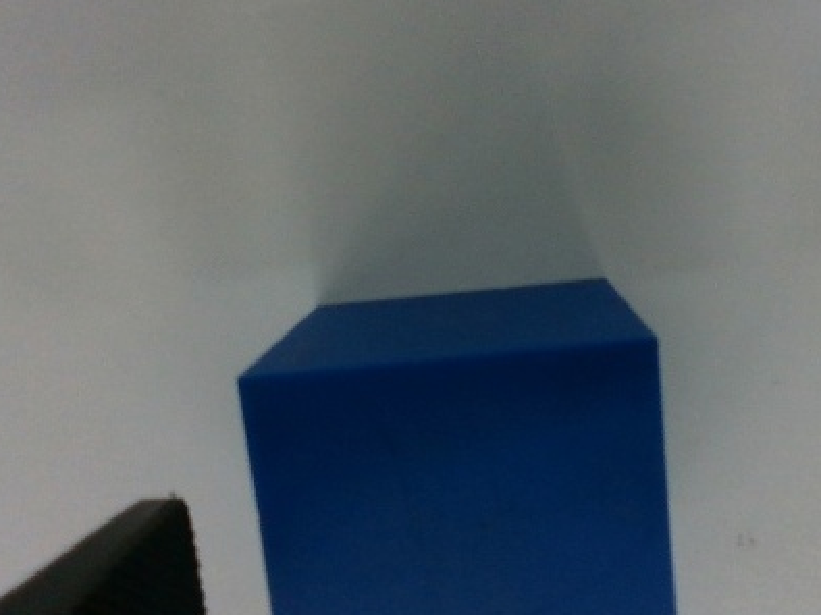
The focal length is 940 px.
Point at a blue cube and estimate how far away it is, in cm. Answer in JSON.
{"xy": [454, 420], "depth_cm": 11.7}
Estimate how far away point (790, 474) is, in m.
0.171
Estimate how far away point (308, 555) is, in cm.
12.0
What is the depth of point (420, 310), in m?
0.149
